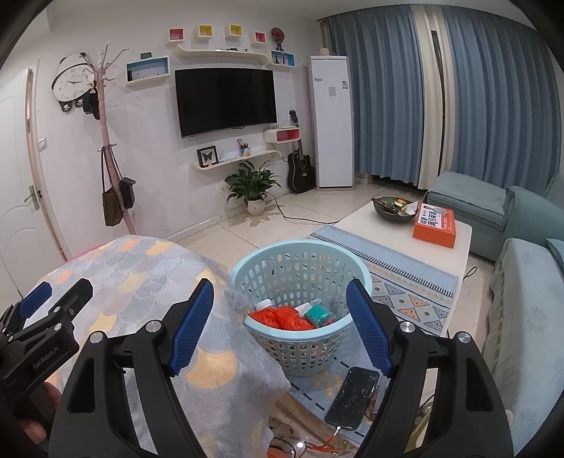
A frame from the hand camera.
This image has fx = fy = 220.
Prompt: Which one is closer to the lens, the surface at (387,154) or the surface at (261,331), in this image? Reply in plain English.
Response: Of the surface at (261,331) and the surface at (387,154), the one nearer the lens is the surface at (261,331).

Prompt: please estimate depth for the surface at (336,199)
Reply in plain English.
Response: In camera coordinates, the surface at (336,199) has a depth of 241 cm.

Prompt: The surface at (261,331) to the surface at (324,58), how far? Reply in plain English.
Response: A straight line from the surface at (261,331) to the surface at (324,58) would be 271 cm long.

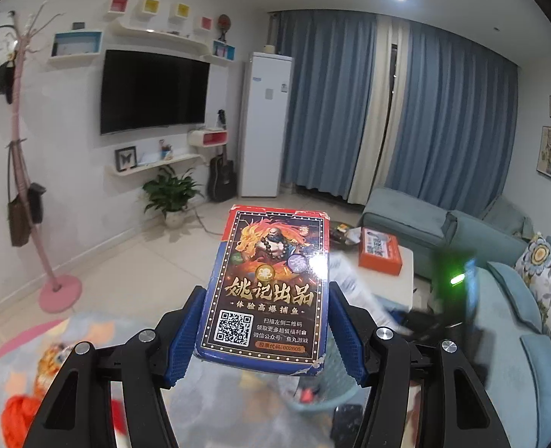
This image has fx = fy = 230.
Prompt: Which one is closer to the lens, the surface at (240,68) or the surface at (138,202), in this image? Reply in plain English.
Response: Of the surface at (138,202) and the surface at (240,68), the one nearer the lens is the surface at (138,202).

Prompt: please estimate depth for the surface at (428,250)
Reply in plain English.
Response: In camera coordinates, the surface at (428,250) has a depth of 148 cm.

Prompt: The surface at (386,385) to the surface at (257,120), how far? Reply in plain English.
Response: A straight line from the surface at (386,385) to the surface at (257,120) would be 257 cm long.

